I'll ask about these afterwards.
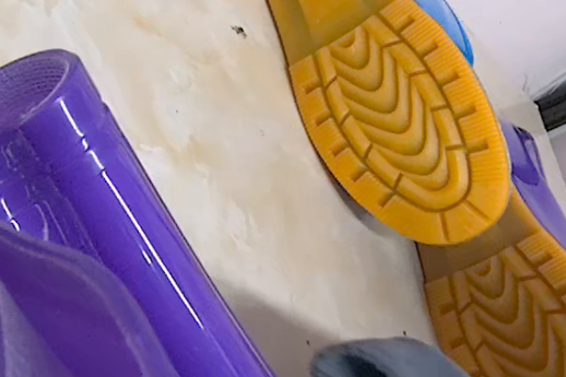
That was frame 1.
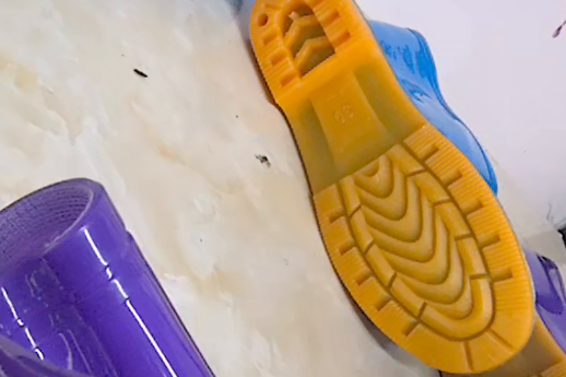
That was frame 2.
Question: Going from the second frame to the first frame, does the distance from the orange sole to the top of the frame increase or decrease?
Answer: decrease

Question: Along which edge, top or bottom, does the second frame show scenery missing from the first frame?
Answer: top

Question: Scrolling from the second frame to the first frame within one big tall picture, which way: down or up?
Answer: down

